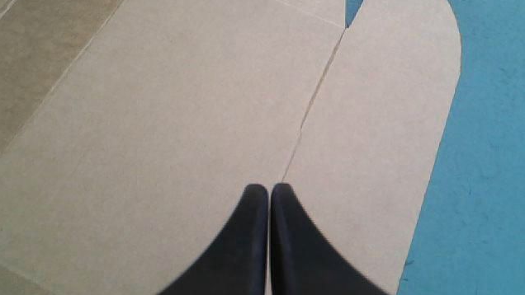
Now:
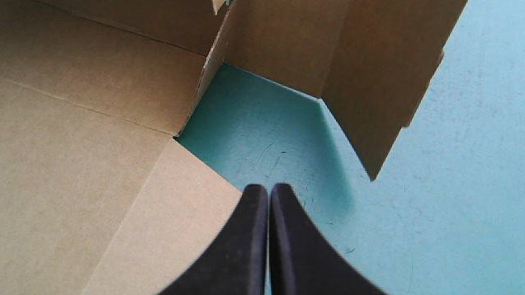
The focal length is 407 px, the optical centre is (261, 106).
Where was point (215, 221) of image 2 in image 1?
hidden
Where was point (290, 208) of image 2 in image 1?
on the gripper
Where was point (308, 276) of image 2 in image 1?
on the gripper
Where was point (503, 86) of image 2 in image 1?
out of view
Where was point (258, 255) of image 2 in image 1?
on the gripper
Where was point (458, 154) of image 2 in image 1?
out of view
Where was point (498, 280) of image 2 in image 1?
out of view
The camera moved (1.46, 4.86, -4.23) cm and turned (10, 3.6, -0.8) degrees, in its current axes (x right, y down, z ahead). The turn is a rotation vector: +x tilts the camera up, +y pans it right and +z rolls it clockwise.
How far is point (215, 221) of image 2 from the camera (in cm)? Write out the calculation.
Match in image 1: hidden, so can't triangulate
Depth ≈ 30.1 cm
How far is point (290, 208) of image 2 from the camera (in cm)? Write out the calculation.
Match in image 1: it moves with the camera, so can't triangulate
Depth ≈ 10.1 cm
